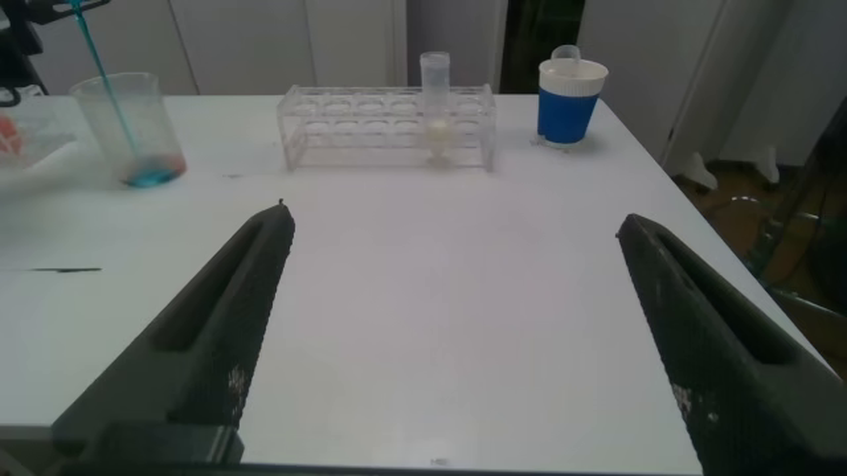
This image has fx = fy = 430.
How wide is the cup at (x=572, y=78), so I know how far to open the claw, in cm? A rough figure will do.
Approximately 7 cm.
